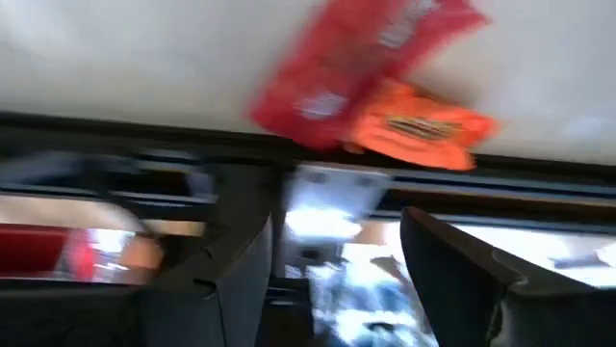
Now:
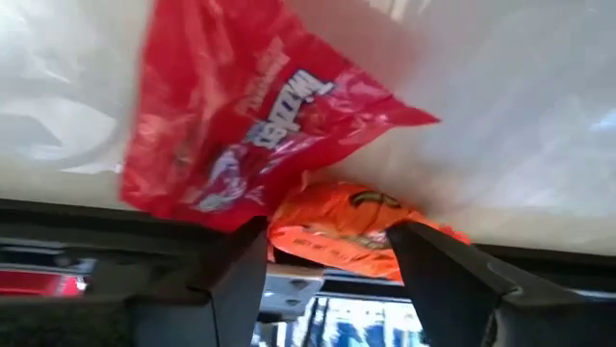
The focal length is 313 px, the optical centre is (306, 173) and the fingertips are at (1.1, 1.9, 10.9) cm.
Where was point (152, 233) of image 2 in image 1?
[256, 147]
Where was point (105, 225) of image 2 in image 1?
[224, 142]
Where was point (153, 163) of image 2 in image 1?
[297, 73]
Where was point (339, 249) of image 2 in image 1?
[405, 142]
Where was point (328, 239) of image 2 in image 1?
[398, 134]
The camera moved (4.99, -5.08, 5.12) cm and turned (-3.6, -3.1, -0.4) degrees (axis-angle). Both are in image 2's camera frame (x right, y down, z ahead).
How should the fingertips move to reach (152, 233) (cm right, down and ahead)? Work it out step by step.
Match in image 1: (256, 147)
Lens distortion: small
Corrected for the turn = (256, 147) rotated by (3.6, 3.1, 0.4) degrees = (273, 127)
Shift in x = 273 − 152 = 121 px
Pixels from centre = 273 − 306 = -33 px
Depth = (focal length × move right − pixels from centre × move ahead) ÷ shift = (313 × 4.99 − (-33) × 5.12) ÷ 121 = (1561.87 − (-168.96)) ÷ 121 = 1730.83 ÷ 121 = 14.3 cm
Right of the camera = (x − centre x) × depth ÷ focal length = (152 − 306) × 14.3 ÷ 313 = -7.0 cm
Down from the camera = (y − centre y) × depth ÷ focal length = (233 − 173) × 14.3 ÷ 313 = 2.7 cm
Offset = (right, down, depth) − fingertips = (-7.0, 2.7, 14.3) − (1.1, 1.9, 10.9) = (-8.1, 0.8, 3.4) cm
Would the fingertips close on that exact spot? no
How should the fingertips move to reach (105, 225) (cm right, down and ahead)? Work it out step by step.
Match in image 1: (224, 142)
Lens distortion: small
Corrected for the turn = (224, 142) rotated by (3.6, 3.1, 0.4) degrees = (242, 122)
Shift in x = 242 − 105 = 137 px
Pixels from centre = 242 − 306 = -64 px
Depth = (focal length × move right − pixels from centre × move ahead) ÷ shift = (313 × 4.99 − (-64) × 5.12) ÷ 137 = (1561.87 − (-327.68)) ÷ 137 = 1889.55 ÷ 137 = 13.8 cm
Right of the camera = (x − centre x) × depth ÷ focal length = (105 − 306) × 13.8 ÷ 313 = -8.9 cm
Down from the camera = (y − centre y) × depth ÷ focal length = (225 − 173) × 13.8 ÷ 313 = 2.3 cm
Offset = (right, down, depth) − fingertips = (-8.9, 2.3, 13.8) − (1.1, 1.9, 10.9) = (-10.0, 0.4, 2.9) cm
Would the fingertips close on that exact spot? no
